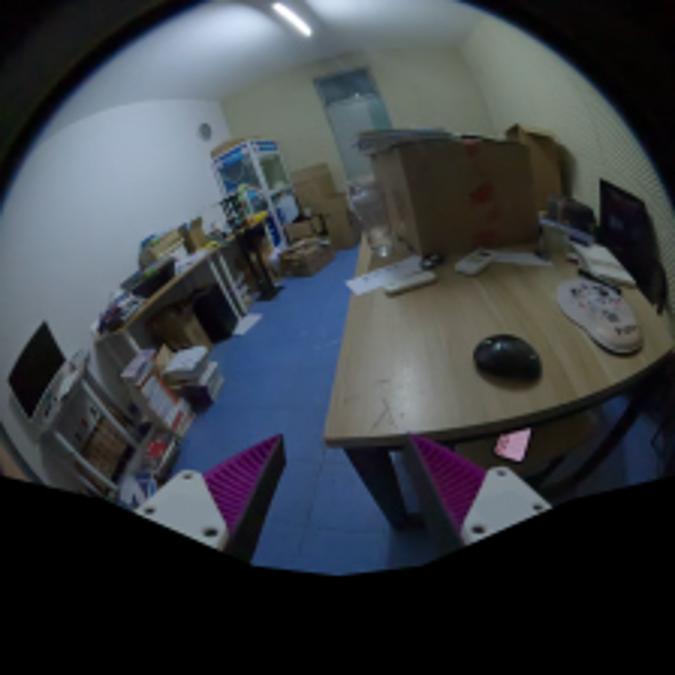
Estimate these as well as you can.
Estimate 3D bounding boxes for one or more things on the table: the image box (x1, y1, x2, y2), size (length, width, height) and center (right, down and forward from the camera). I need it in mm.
- black computer mouse: [473, 334, 542, 380]; [107, 52, 32]; [232, 30, 302] mm

